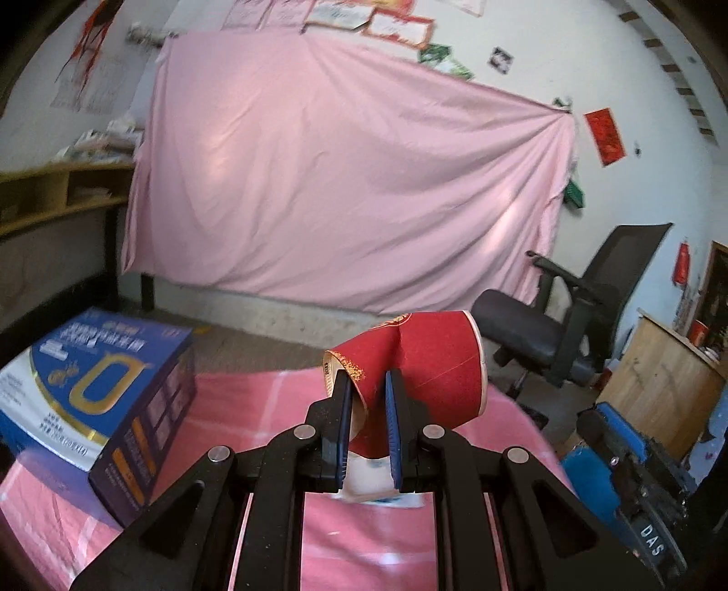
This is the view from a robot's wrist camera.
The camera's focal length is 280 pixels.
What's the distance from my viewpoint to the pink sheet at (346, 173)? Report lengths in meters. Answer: 0.969 meters
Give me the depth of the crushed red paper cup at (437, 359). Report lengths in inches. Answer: 5.4 inches
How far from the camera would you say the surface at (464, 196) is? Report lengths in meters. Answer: 1.023 meters
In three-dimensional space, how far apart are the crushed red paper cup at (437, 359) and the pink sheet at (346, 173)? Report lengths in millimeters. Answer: 992 millimeters
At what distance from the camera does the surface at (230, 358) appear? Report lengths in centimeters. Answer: 105.9 centimeters
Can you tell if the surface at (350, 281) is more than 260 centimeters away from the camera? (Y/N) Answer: N
